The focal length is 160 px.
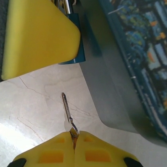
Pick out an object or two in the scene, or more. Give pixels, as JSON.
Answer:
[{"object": "tin", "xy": [152, 46]}, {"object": "key", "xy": [67, 113]}]

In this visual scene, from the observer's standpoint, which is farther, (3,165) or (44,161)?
(3,165)

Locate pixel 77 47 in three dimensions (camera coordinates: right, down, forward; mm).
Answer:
(-3, -18, 79)

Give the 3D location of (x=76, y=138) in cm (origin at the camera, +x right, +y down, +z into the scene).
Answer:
(-0.4, 2.9, 8.2)

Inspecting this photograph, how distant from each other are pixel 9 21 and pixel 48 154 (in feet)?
0.191

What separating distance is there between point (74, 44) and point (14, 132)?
0.382ft

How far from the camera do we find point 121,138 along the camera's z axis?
13.7cm

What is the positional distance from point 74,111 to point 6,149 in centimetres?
7.8

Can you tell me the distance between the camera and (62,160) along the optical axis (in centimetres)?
6.5

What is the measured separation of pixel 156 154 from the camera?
0.436 ft

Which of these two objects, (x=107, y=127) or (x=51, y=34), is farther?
(x=107, y=127)

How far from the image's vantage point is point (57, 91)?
0.148 m

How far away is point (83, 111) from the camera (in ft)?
0.470

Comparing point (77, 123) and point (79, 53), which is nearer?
point (79, 53)

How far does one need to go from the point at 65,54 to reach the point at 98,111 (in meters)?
0.074

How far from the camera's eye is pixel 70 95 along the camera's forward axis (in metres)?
0.146

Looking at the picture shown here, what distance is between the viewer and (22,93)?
15.2 cm

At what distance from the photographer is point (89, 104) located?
0.144 meters
